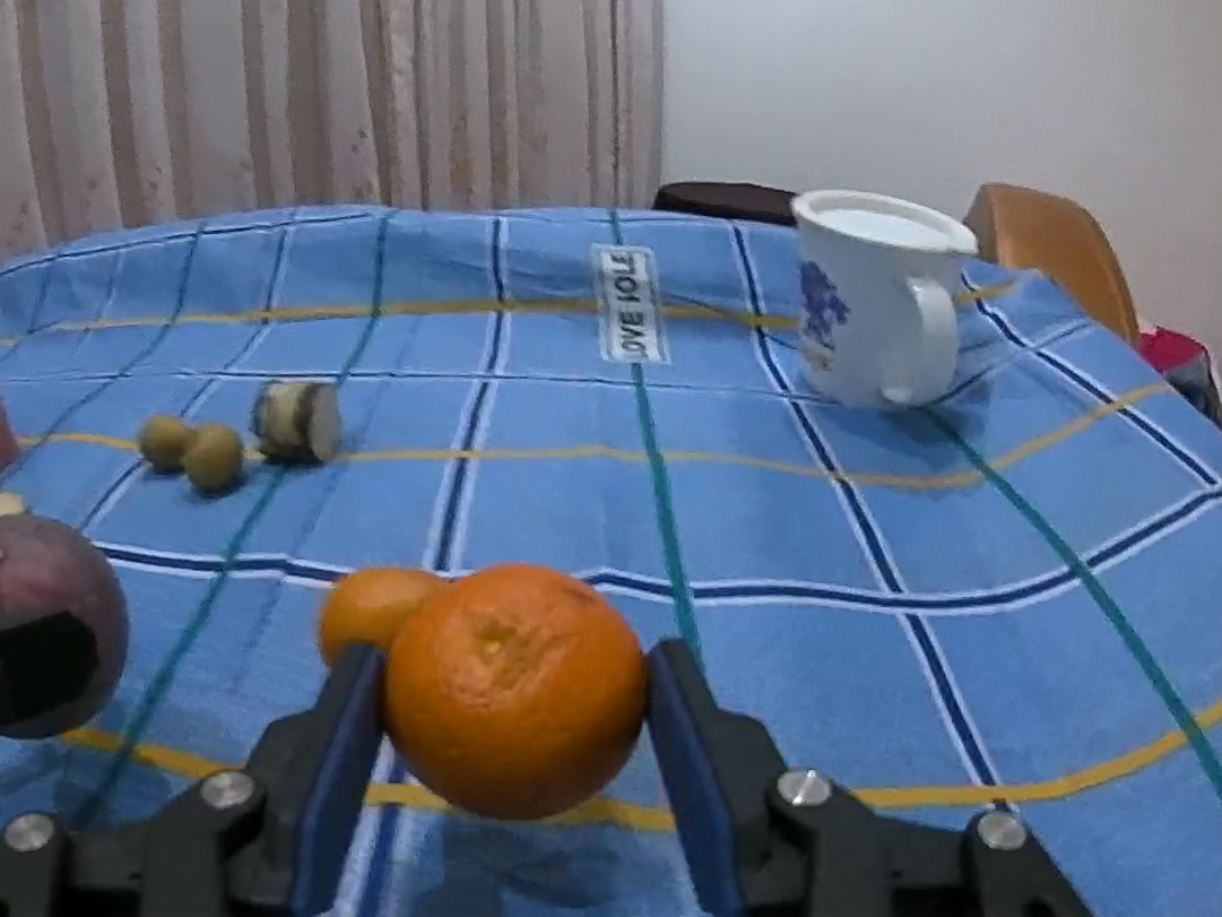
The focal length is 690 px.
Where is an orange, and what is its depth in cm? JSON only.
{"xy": [516, 676], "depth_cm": 10.3}
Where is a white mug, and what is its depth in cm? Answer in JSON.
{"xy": [880, 262], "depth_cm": 27.3}
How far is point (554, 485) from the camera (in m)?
0.260
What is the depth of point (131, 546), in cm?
23.4
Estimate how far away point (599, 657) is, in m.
0.108
